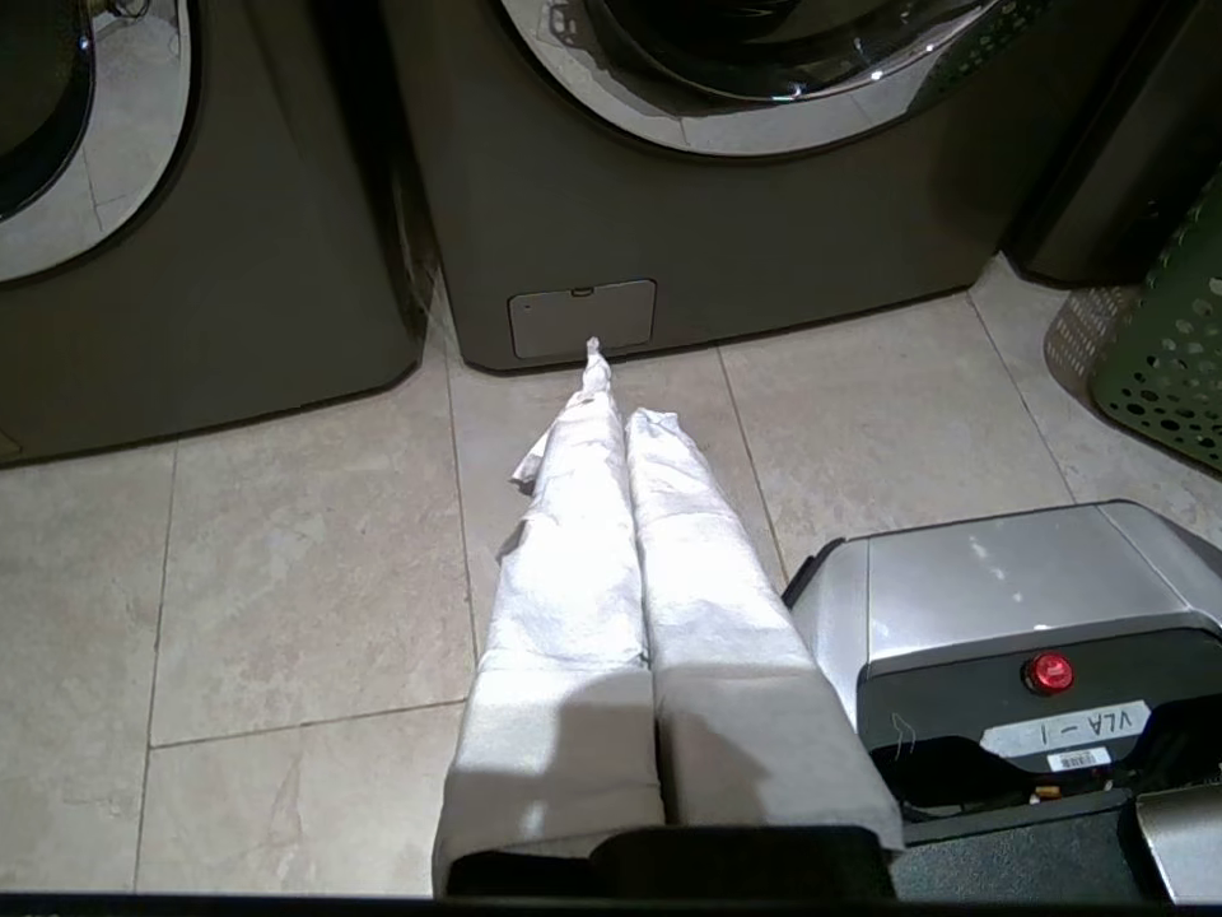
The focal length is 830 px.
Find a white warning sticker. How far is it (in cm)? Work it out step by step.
Pixel: (1068, 730)
Edges: (982, 746), (1149, 716)
Span in the image = √((1149 - 982)² + (746 - 716)²) = 170 px
Real span ≈ 11.5 cm
Depth = focal length × real span / span in the image = 830 × 11.5 / 170 = 56.1 cm
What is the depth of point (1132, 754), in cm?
54.7
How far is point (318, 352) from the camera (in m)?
0.94
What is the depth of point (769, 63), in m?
0.72
